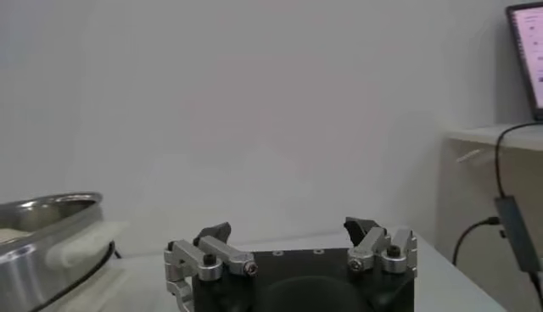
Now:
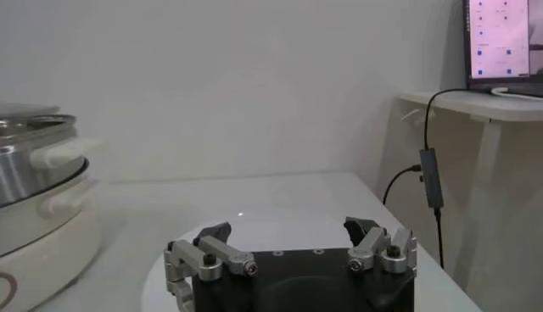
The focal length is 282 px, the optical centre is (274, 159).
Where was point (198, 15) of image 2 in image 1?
[226, 76]
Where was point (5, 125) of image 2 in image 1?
[32, 207]
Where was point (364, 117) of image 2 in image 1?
[412, 162]
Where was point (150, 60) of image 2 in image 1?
[180, 124]
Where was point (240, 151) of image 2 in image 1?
[277, 211]
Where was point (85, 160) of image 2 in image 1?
[110, 247]
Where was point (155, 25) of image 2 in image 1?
[184, 89]
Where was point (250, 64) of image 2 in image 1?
[282, 118]
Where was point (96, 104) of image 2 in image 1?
[127, 173]
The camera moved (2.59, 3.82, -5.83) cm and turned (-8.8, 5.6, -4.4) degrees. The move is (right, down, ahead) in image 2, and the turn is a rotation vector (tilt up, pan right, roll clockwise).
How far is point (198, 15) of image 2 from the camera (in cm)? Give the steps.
In image 1: (226, 76)
Lens distortion: small
Corrected for the turn = (226, 76) rotated by (8.8, -5.6, 4.4) degrees = (202, 19)
Shift in x = 202 - 198 = 4 px, too small to triangulate
Estimated depth ~ 63.8 cm
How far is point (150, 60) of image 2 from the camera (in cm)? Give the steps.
In image 1: (180, 124)
Lens distortion: small
Corrected for the turn = (180, 124) rotated by (8.8, -5.6, 4.4) degrees = (149, 68)
Shift in y = 68 - 60 = 8 px, too small to triangulate
Estimated depth ~ 65.9 cm
